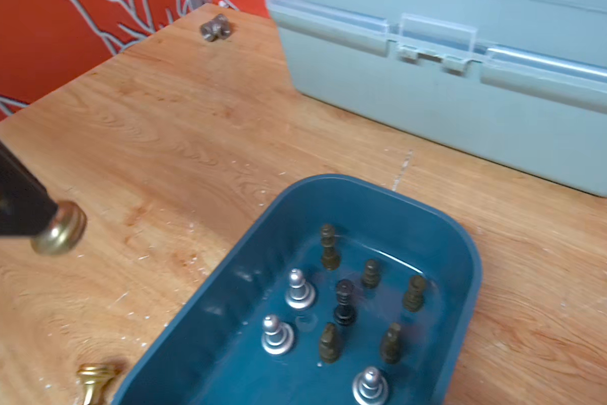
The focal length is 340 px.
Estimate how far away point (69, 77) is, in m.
0.615
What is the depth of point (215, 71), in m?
0.543
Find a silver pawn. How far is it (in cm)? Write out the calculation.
Pixel: (277, 332)
Opposite edges: (277, 317), (277, 355)
Apparent span = 355 - 317 = 38 px
True span ≈ 3.0 cm
Depth = focal length × true span / apparent span = 340 × 3.0 / 38 = 26.8 cm
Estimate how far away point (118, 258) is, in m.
0.338
